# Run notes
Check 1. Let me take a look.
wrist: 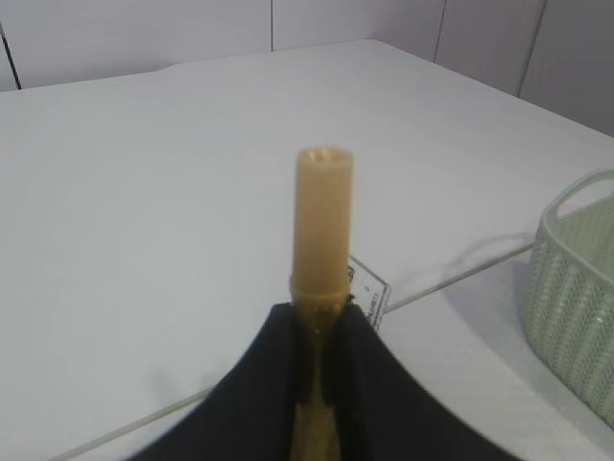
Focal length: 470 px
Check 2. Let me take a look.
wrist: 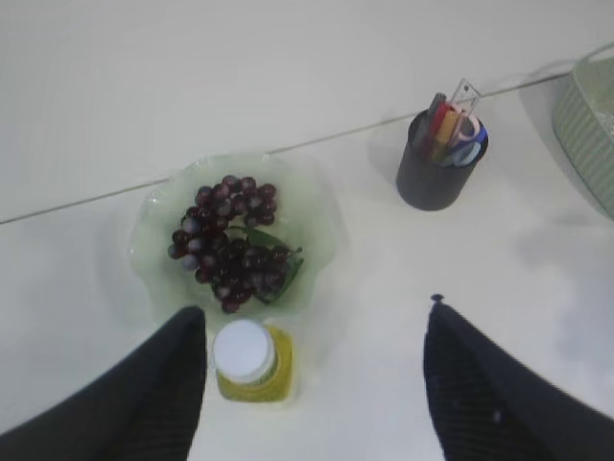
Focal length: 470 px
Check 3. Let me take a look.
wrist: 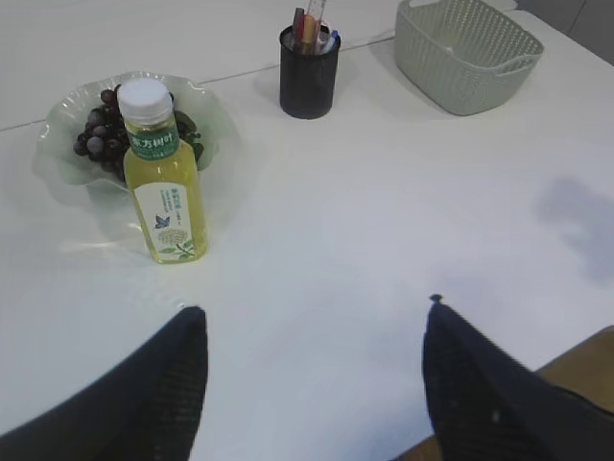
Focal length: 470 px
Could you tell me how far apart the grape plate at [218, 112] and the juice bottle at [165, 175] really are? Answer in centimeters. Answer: The juice bottle at [165, 175] lies at a distance from the grape plate at [218, 112] of about 22.3 cm.
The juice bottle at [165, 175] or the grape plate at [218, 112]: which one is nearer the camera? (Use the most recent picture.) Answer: Between the juice bottle at [165, 175] and the grape plate at [218, 112], the lens is nearest to the juice bottle.
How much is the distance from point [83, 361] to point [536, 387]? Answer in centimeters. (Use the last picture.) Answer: Point [83, 361] and point [536, 387] are 44.9 cm apart.
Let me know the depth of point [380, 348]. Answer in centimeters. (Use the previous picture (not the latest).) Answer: In camera coordinates, point [380, 348] has a depth of 51.0 cm.
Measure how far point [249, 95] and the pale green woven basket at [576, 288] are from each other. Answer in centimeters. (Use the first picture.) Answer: Measured in 3D, the distance from point [249, 95] to the pale green woven basket at [576, 288] is 50.6 cm.
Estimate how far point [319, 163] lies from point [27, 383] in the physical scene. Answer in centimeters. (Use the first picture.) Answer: Point [27, 383] and point [319, 163] sit about 27.5 cm from each other.
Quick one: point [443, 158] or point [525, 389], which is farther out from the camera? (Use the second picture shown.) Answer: Looking at point [525, 389] and point [443, 158], the one further back is point [443, 158].
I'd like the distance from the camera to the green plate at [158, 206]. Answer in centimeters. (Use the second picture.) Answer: Seen from the camera, the green plate at [158, 206] lies at a depth of 53.7 cm.
